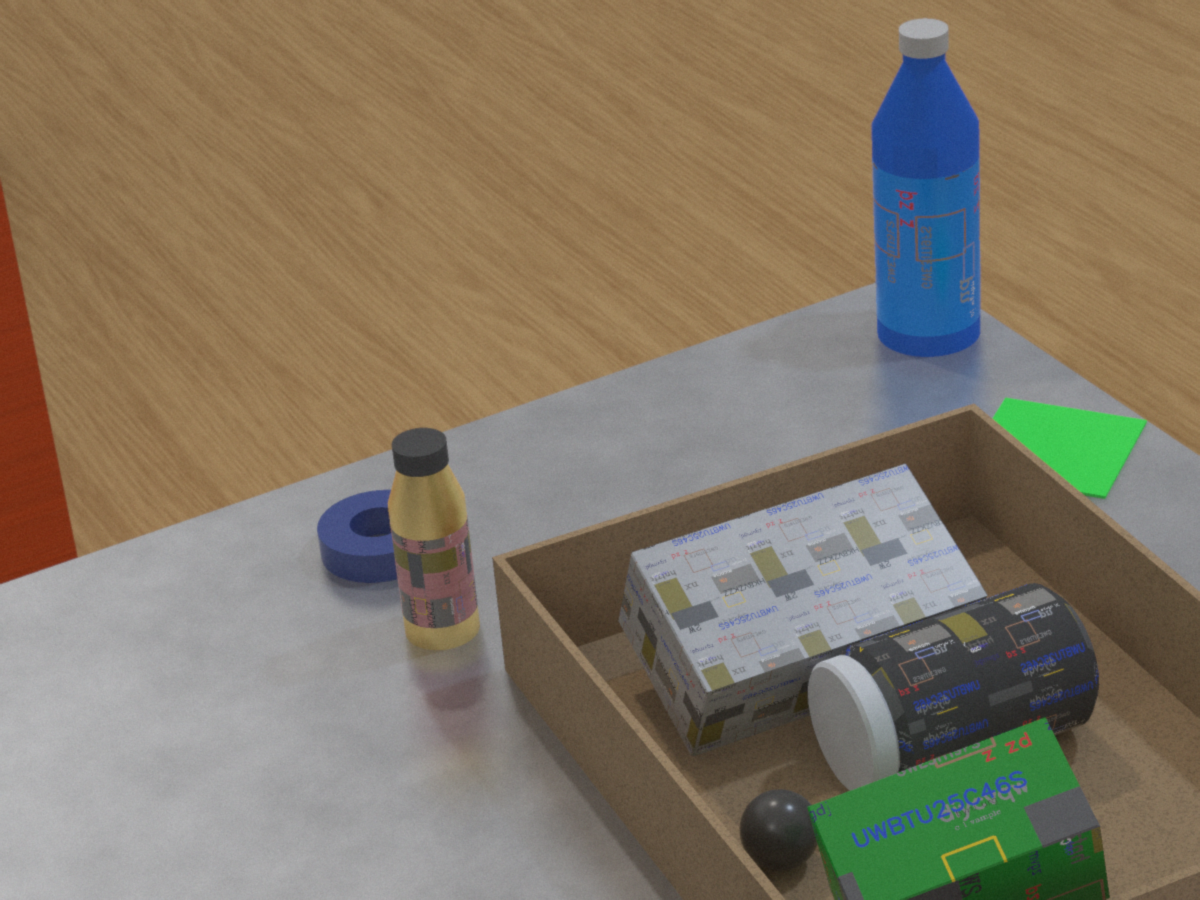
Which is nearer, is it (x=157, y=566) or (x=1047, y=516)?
(x=1047, y=516)

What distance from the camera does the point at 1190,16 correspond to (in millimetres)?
4486

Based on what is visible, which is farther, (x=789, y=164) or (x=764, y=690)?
(x=789, y=164)

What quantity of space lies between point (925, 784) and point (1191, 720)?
0.255m

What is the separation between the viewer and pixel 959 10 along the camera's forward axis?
14.998 ft

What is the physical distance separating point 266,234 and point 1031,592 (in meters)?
2.727

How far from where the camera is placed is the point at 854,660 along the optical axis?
1445 mm

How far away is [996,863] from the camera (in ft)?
4.177

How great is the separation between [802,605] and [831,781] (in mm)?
91

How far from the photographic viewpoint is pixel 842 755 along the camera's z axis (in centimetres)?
146.1

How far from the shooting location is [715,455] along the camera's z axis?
5.790ft

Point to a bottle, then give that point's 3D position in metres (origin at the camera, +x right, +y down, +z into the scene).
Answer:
[926,202], at (0.202, -0.153, 1.788)

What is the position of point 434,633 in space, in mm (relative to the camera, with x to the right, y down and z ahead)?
(-92, 102, 1607)

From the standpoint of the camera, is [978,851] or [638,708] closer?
[978,851]

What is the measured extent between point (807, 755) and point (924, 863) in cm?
22.6

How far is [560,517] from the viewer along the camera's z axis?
1719mm

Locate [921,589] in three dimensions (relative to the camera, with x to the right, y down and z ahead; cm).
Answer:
(16.8, 7.3, 150.9)

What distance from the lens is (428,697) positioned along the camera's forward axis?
1576 millimetres
